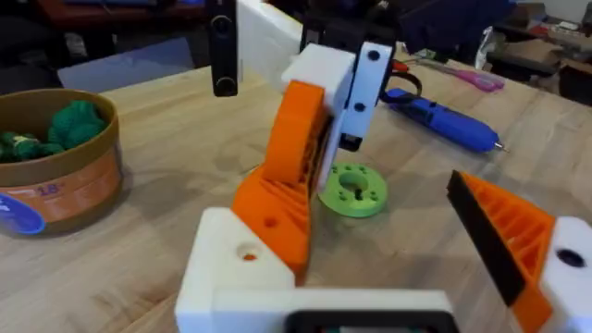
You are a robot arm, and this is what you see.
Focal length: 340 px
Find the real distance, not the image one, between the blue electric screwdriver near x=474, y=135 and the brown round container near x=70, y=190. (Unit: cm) 54.3
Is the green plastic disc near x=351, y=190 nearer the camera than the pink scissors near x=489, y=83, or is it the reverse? green plastic disc
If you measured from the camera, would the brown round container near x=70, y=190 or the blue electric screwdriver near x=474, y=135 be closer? brown round container
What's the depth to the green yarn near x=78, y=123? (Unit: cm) 33.7
